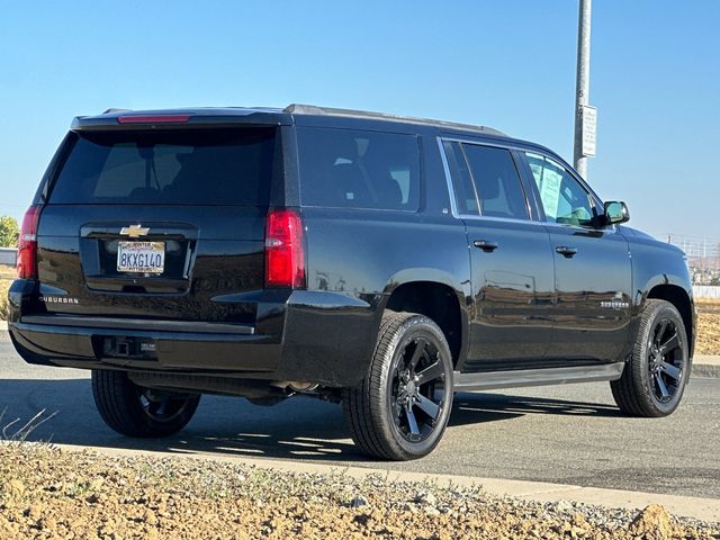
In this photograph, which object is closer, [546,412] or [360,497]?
[360,497]

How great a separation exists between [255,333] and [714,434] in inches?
157

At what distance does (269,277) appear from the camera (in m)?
7.38

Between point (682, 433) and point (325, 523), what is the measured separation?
201 inches

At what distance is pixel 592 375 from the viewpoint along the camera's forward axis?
9.83m

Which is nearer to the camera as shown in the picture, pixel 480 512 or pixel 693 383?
pixel 480 512

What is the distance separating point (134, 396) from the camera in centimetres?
896

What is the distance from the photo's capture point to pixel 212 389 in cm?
786

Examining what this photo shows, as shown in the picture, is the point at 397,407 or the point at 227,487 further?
the point at 397,407

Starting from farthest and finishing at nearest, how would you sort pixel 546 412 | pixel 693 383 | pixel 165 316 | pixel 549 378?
pixel 693 383
pixel 546 412
pixel 549 378
pixel 165 316

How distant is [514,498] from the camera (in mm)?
6105

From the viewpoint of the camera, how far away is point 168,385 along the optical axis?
805 cm

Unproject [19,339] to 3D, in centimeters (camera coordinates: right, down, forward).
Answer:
(-201, 41, 827)

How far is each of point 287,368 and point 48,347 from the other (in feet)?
5.04

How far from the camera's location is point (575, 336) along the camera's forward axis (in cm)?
956

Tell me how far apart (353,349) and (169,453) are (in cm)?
116

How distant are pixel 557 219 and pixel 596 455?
1.77 m

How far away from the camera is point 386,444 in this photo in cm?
780

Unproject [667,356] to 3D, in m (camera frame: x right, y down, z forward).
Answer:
(2.41, 0.67, 10.95)

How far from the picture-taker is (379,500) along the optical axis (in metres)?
5.88

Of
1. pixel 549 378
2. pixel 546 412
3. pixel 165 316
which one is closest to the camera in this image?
pixel 165 316

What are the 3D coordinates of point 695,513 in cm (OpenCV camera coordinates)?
(142, 103, 592)

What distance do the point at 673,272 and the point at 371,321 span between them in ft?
12.8
